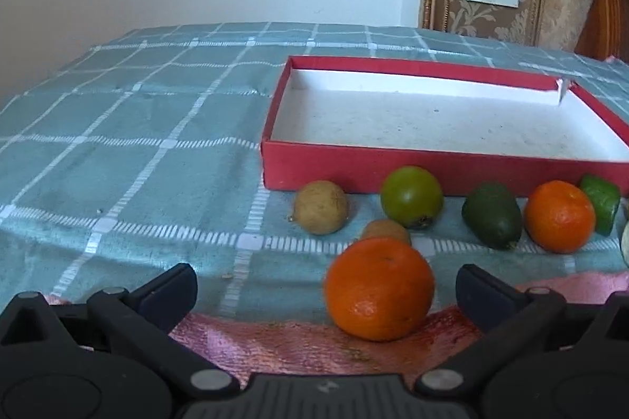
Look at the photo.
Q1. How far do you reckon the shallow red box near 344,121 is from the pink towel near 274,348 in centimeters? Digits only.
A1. 22.4

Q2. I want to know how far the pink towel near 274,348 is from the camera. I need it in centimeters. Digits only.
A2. 13.0

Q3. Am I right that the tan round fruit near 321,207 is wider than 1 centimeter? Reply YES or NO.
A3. YES.

